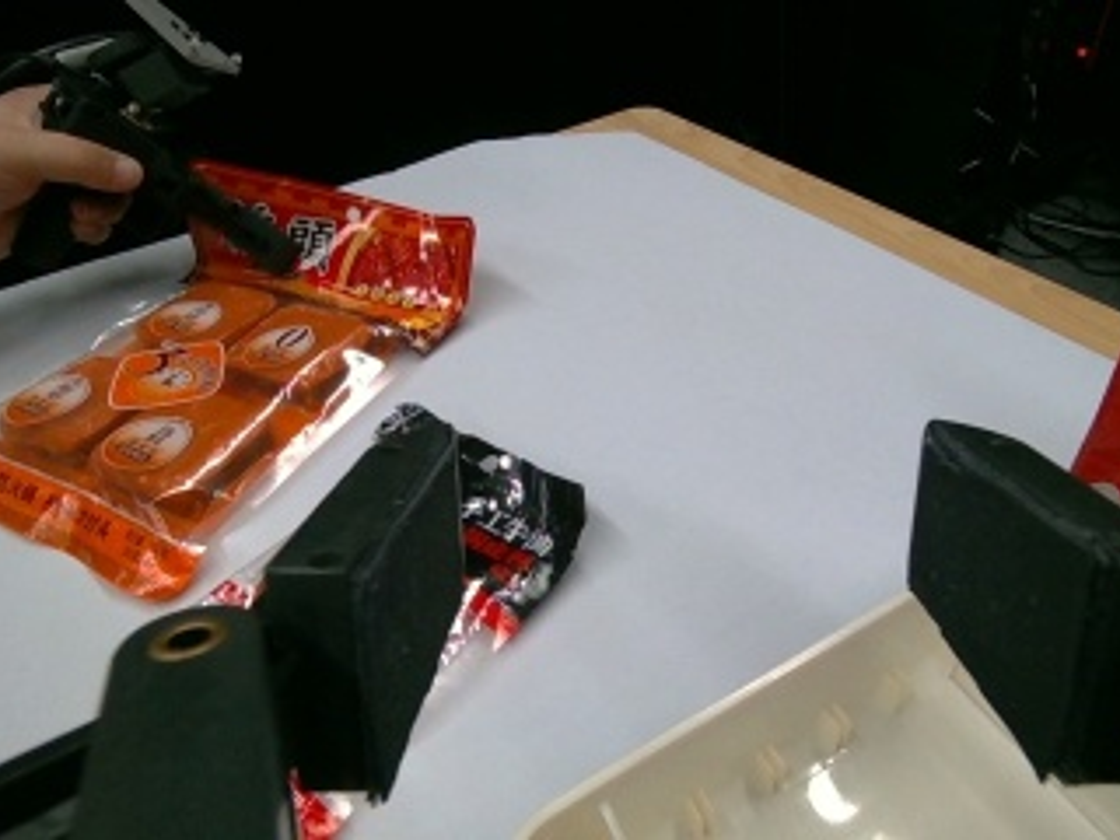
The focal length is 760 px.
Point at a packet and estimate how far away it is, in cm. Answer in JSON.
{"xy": [155, 432], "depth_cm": 35.0}
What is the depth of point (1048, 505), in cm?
7.5
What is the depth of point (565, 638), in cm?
27.9
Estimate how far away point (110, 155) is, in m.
0.392
